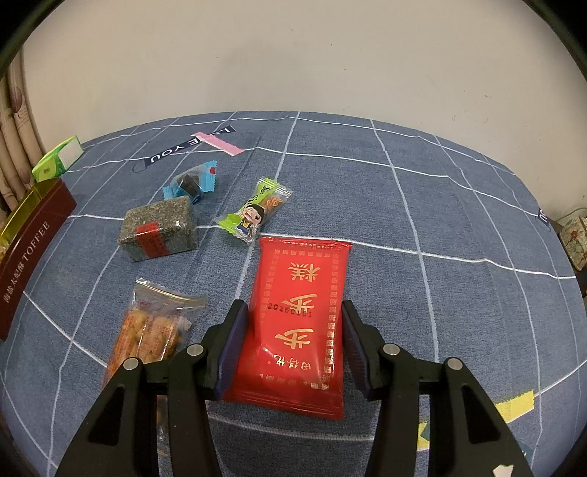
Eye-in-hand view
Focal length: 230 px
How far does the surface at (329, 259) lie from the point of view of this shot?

Looking through the camera, the surface at (329, 259) is about 0.13 m away.

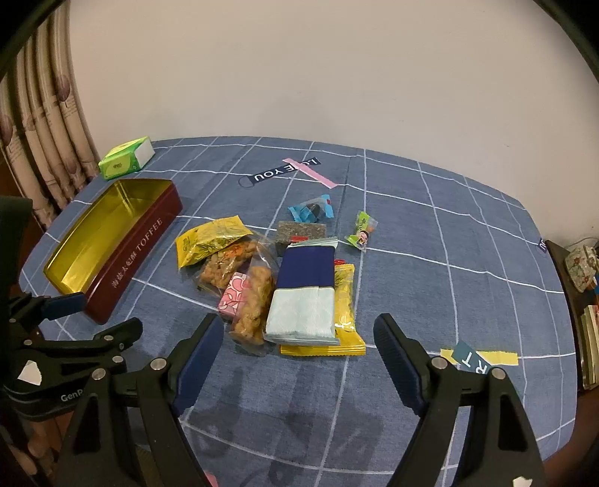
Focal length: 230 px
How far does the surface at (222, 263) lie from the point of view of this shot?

Looking through the camera, the surface at (222, 263) is about 0.24 m away.

